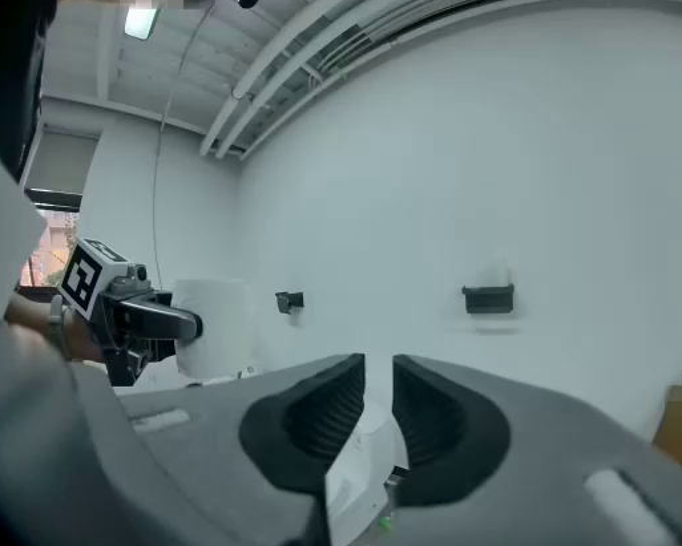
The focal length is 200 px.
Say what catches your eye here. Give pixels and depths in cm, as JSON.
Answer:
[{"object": "holder", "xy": [488, 299], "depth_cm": 61.2}]

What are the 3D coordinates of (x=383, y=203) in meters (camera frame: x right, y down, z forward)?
(0.200, -0.333, 0.911)

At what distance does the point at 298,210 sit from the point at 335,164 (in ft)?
1.354

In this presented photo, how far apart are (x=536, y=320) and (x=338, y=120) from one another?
59.43 inches

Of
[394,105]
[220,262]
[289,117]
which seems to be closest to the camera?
[394,105]

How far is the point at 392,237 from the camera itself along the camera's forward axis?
2.901 feet

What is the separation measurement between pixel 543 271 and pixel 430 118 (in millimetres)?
824

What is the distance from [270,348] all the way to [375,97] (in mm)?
1975

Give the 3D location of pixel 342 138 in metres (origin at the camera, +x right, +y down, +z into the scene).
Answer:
(-0.012, -0.820, 1.083)

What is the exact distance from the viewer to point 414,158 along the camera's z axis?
0.795 meters

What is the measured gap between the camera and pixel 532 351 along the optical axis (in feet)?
1.682

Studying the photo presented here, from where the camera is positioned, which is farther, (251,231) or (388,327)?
(251,231)

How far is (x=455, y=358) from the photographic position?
27.91 inches

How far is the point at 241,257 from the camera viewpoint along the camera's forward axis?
6.528 ft

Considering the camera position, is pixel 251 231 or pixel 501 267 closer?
pixel 501 267

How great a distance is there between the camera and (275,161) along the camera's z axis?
158.2cm

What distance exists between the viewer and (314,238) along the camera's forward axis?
1.239 m

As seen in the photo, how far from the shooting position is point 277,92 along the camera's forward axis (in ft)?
4.938
